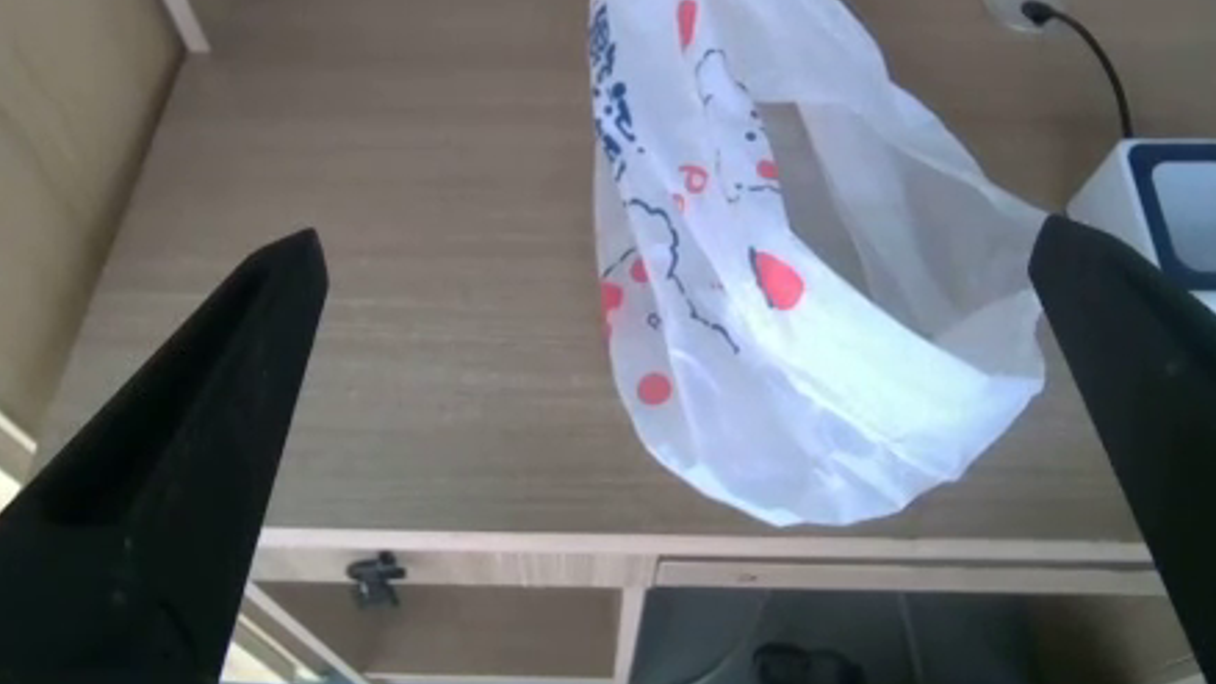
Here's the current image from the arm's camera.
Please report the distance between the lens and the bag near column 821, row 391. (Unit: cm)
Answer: Estimated at 40 cm.
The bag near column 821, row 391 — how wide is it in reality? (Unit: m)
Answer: roughly 0.29 m
